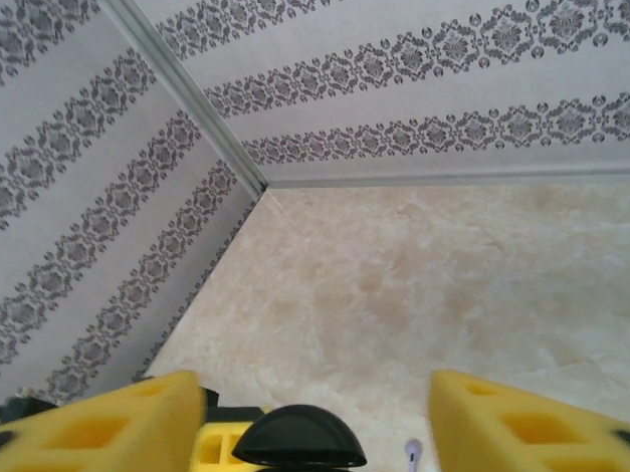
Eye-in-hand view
depth to the pale earbud at pixel (x=413, y=452) (mm) = 410
the spot at (x=213, y=221) camera range (mm) = 872
Euclidean distance the spot at (x=217, y=25) to the spot at (x=213, y=221) (mm) = 392
point-to-point distance the pale earbud at pixel (x=413, y=452)–the lid at pixel (x=299, y=439) (mm) = 342
deeper object, the lid at pixel (x=299, y=439) vs the spot at (x=217, y=25) = spot at (x=217, y=25)
farther item, the spot at (x=535, y=294) vs the spot at (x=308, y=281) = spot at (x=308, y=281)
line length the spot at (x=439, y=423) to the spot at (x=356, y=103) (mm) = 617
